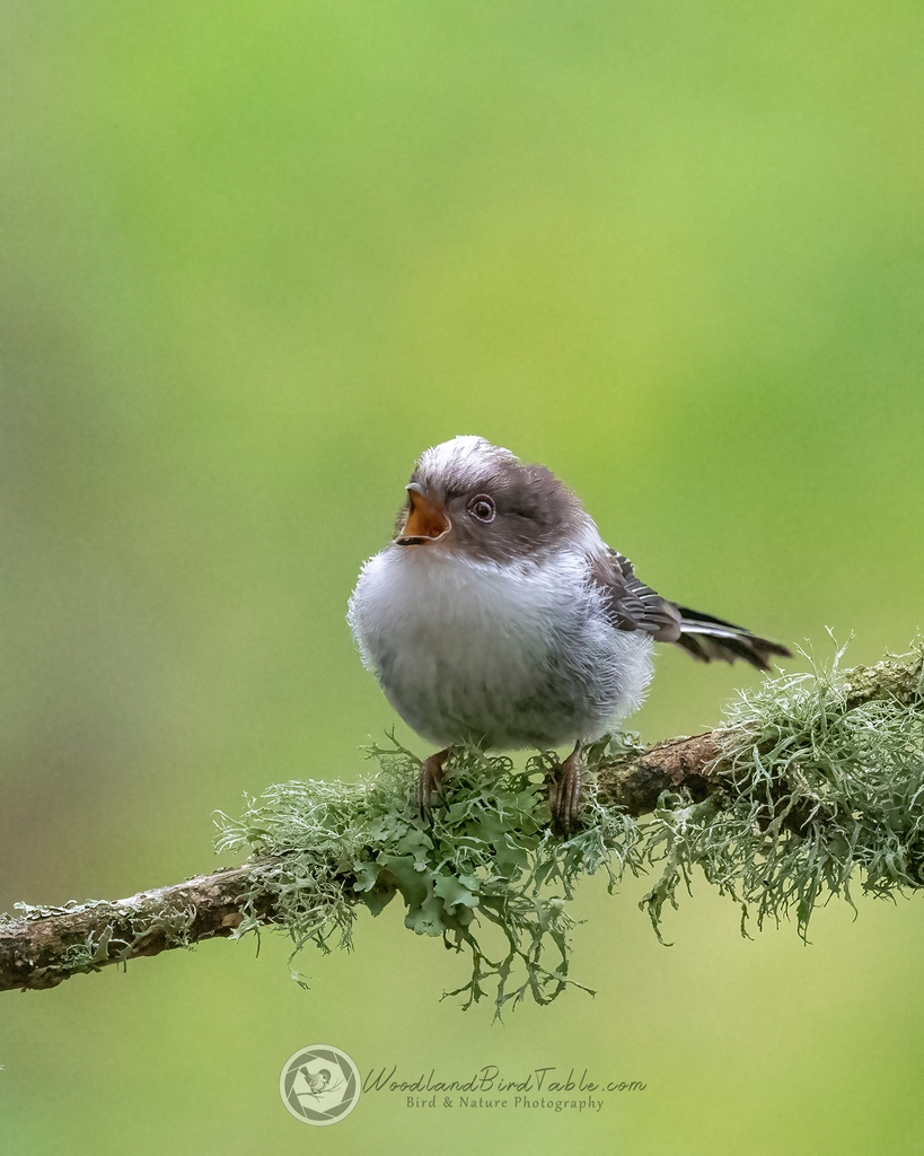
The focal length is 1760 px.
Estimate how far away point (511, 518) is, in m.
0.266
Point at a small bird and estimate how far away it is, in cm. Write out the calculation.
Pixel: (515, 616)
Edge pixels: (393, 540), (767, 668)
Apparent span = √((767 − 393)² + (668 − 540)²) = 395 px
Real span ≈ 6.0 cm
Distance from the camera = focal length × real span / apparent span = 1760 × 6.0 / 395 = 26.7 cm
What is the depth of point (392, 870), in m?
0.256
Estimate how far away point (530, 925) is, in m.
0.256
